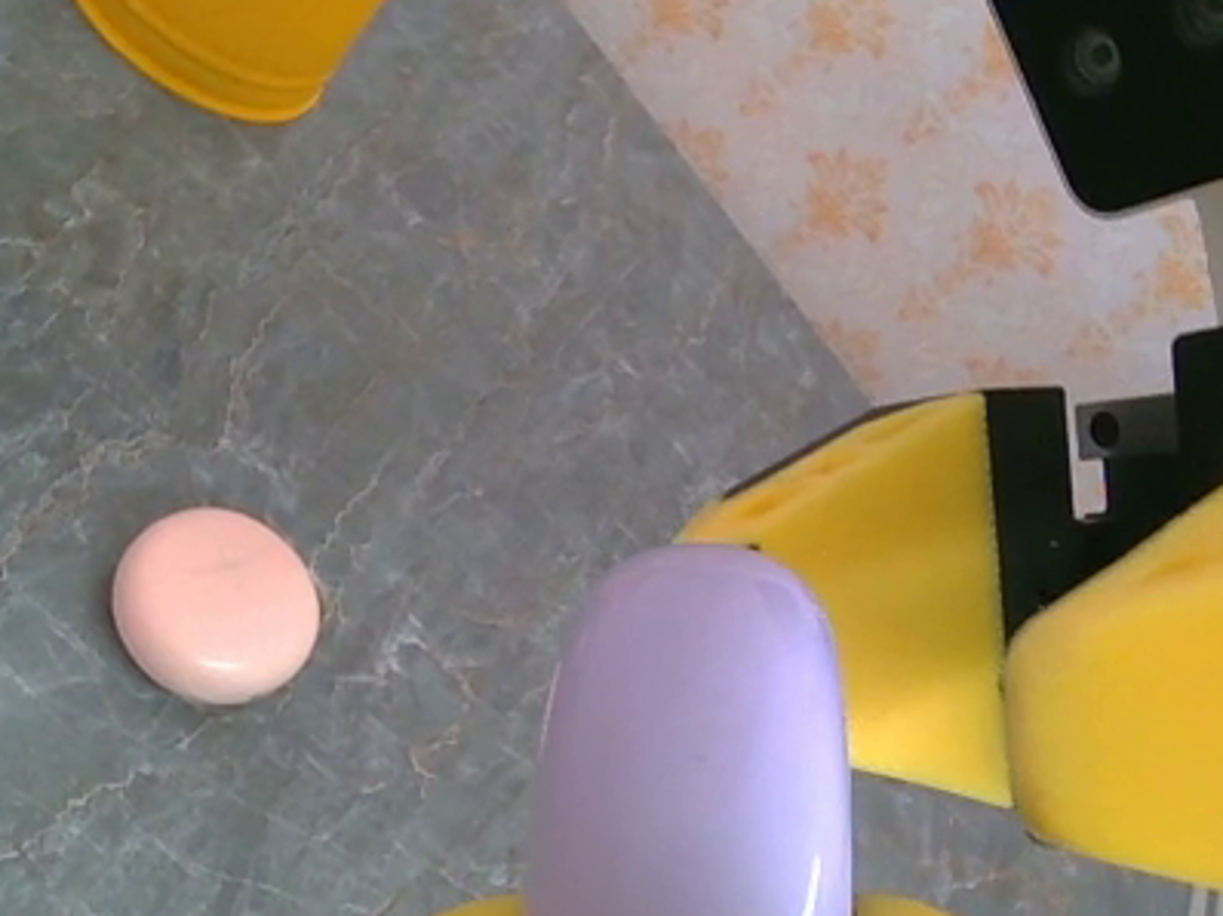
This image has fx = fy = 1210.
Estimate the distance between the camera and the pink case at x=216, y=607.
285 mm.
Looking at the picture, what's the actual width of the pink case at x=216, y=607?
49 mm.
What's the depth to the lilac case at x=686, y=859?
66 mm.
